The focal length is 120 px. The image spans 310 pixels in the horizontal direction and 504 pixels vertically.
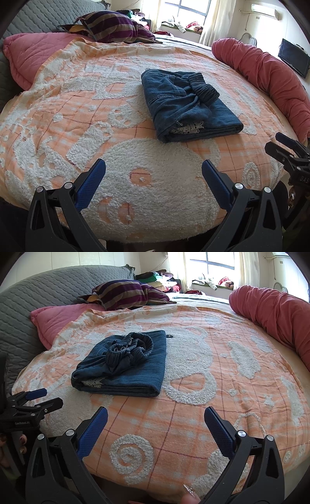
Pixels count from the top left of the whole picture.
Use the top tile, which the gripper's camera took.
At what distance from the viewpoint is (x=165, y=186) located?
130 millimetres

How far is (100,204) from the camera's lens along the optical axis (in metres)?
0.10

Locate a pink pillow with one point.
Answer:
(33, 54)

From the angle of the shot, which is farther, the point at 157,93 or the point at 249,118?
the point at 249,118

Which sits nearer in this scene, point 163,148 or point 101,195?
point 101,195

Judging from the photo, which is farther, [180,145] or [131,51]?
[131,51]

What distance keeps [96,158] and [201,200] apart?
0.15 meters

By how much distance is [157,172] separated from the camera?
0.14m

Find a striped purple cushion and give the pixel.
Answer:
(112,27)

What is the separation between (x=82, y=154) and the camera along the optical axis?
5.47 inches

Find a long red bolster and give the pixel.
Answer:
[271, 77]

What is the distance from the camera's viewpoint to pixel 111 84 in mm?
276

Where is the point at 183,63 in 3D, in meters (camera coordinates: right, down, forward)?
(0.133, -0.288, 0.468)

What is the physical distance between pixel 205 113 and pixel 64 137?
0.22 meters

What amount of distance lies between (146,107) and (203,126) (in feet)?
0.36

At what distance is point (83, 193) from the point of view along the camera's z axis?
0.208 ft

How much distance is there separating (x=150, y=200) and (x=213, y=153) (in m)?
0.12

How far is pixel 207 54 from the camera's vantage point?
2.705 feet

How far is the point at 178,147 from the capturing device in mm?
172

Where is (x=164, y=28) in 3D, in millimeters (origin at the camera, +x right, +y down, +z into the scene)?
(230, -2245, 2006)
